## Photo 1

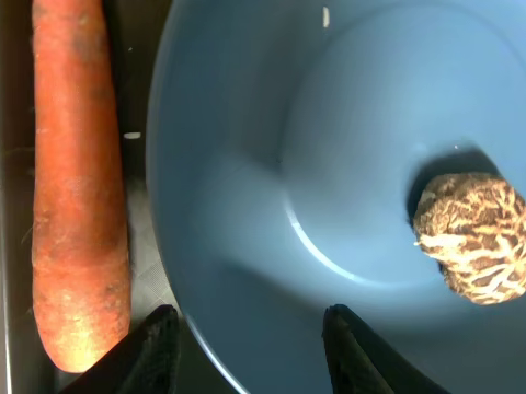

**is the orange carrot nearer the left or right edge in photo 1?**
left

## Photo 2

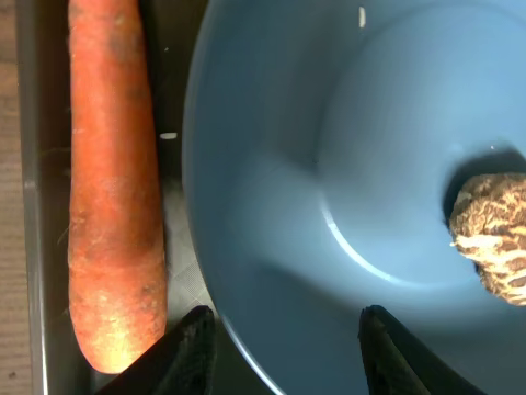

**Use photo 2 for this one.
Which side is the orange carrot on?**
left

